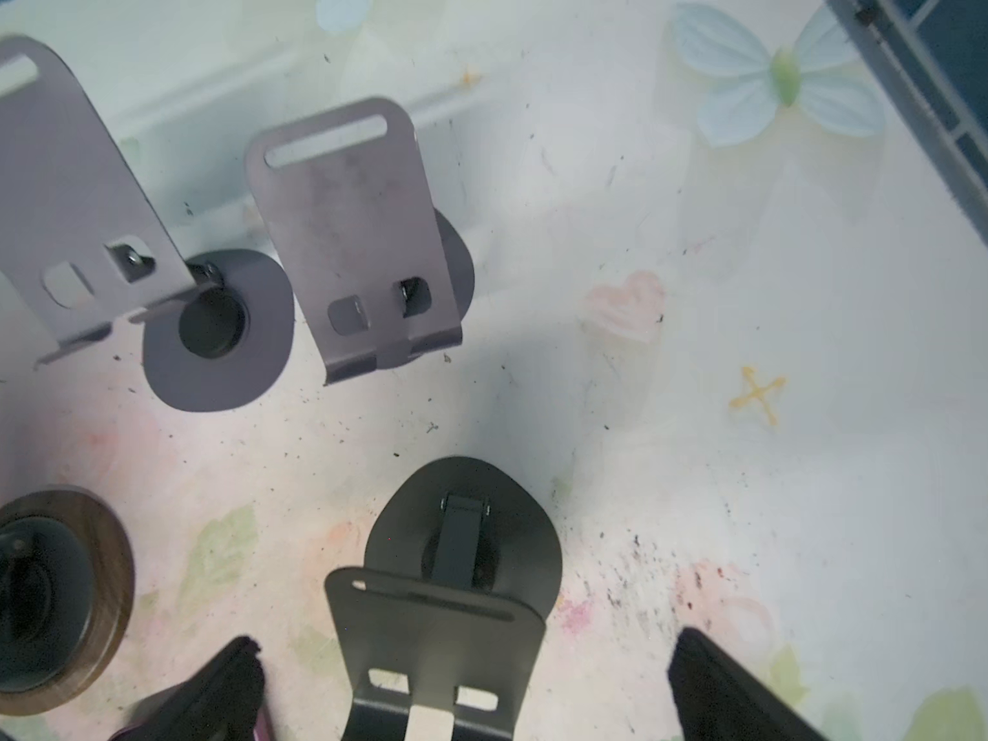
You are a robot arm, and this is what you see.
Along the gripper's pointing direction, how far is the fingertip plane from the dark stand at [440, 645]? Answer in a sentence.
To be level with the dark stand at [440, 645], the gripper must still advance 21 millimeters.
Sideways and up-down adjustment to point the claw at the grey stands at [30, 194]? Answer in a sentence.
Along its own axes, the gripper should go toward the grey stands at [30, 194] by 143 millimeters to the left and 81 millimeters up.
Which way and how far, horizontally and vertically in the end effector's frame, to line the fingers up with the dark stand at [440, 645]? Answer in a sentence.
The in-plane displacement from the gripper axis to the dark stand at [440, 645] amounts to 4 millimeters to the left and 25 millimeters down.
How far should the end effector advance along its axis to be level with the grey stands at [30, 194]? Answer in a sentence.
Projected onto the approach axis, the distance from the fingertips to the grey stands at [30, 194] comes to 102 millimeters.
